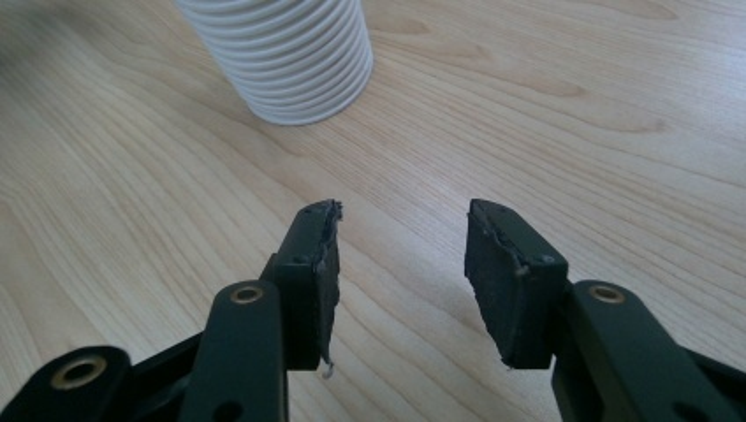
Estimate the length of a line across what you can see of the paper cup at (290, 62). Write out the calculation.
Actual span ≈ 7.1 cm
Edges: (217, 62), (372, 62)
Span in the image = 372 - 217 = 155 px
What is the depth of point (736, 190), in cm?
13.4
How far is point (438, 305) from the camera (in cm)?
13.8
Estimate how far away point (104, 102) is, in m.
0.230
